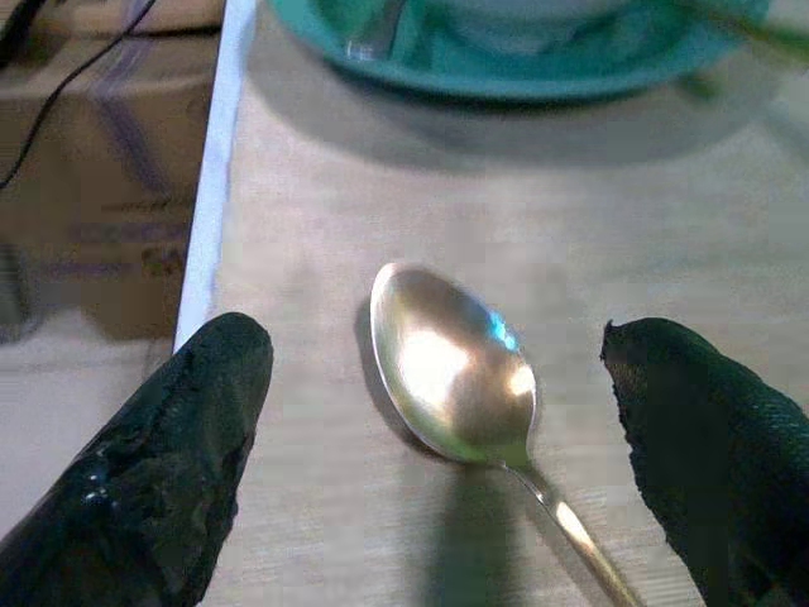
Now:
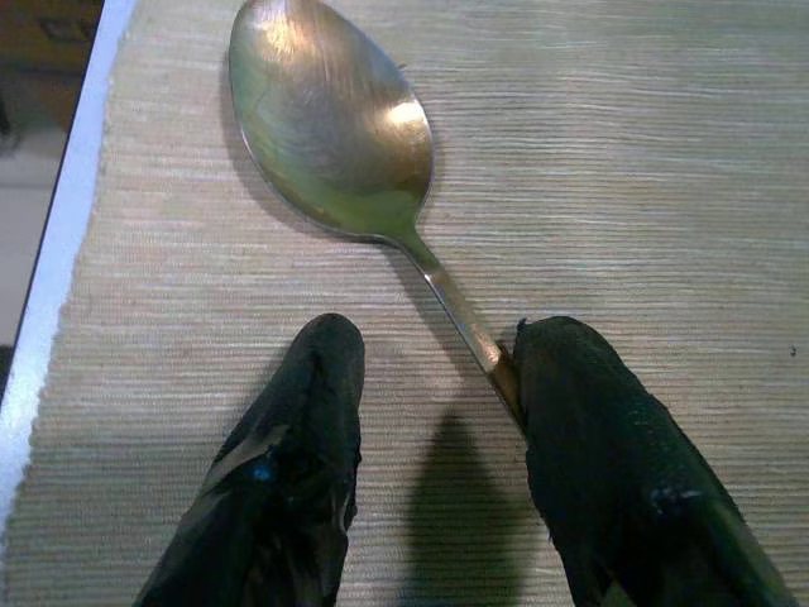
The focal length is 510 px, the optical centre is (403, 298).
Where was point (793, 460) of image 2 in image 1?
out of view
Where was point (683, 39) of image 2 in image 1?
[652, 276]
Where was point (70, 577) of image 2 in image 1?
out of view
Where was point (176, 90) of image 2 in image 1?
hidden
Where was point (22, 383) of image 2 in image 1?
out of view
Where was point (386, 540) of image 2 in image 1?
out of view
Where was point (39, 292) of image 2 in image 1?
hidden
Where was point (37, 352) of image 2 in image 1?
out of view
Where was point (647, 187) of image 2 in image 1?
hidden
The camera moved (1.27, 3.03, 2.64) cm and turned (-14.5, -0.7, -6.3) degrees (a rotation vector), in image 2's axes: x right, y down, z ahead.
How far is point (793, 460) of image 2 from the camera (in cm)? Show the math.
Same point in image 1: out of view, so can't triangulate
Depth ~ 10.0 cm
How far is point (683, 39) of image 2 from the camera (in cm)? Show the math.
Same point in image 1: (652, 276)
Lens distortion: small
With the camera's turn undone = (652, 276) rotated by (14.5, 0.7, 6.3) degrees = (678, 172)
Shift in y = 172 - 39 = 133 px
Pixels from centre = 172 - 298 = -126 px
Depth = (focal length * move down - pixels from centre * move ahead) / shift = (510 * 3.03 - (-126) * 2.64) / 133 = (1545.3 - (-332.64)) / 133 = 1877.94 / 133 = 14.1 cm
